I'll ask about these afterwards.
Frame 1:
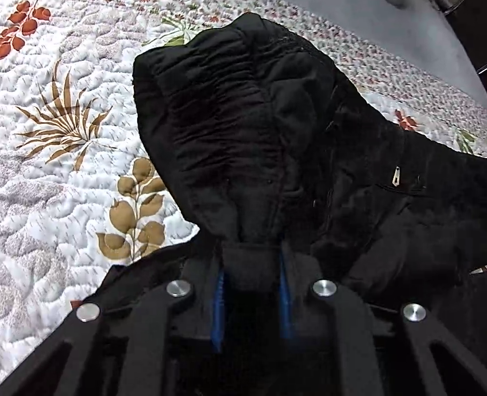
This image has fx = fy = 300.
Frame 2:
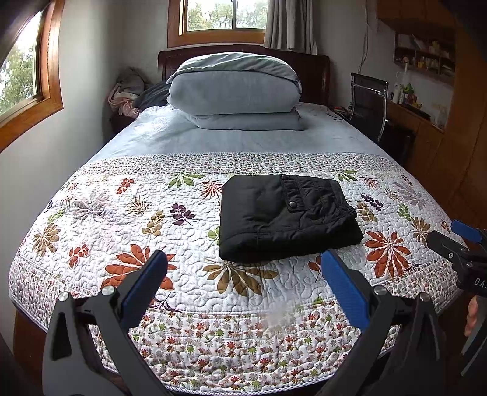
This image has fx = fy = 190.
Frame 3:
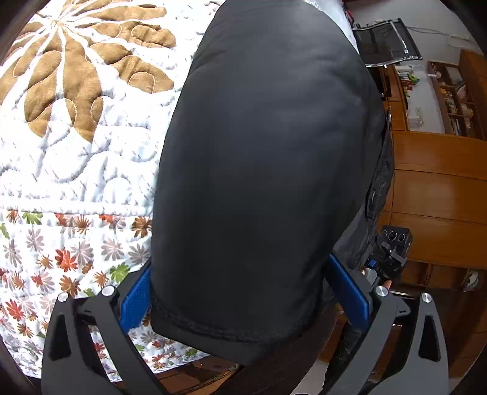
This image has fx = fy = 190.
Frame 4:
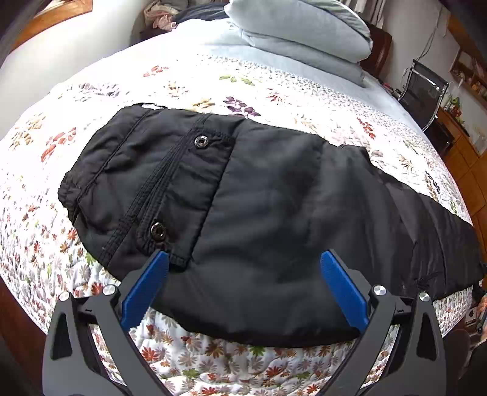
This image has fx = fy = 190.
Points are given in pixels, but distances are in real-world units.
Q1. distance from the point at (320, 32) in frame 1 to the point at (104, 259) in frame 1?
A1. about 48.4 centimeters

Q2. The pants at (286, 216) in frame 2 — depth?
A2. about 39.7 centimeters

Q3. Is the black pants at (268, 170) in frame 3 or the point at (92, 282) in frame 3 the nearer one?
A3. the black pants at (268, 170) in frame 3

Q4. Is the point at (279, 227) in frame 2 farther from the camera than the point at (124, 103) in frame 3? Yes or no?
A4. yes

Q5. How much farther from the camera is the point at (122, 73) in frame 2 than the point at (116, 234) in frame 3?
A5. 122.0 centimeters

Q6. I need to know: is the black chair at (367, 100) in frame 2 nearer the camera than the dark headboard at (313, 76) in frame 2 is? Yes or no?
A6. yes

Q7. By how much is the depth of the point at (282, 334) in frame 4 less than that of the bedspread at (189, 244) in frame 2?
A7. 30.3 centimeters

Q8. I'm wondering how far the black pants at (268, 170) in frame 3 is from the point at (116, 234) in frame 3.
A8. about 12.3 centimeters

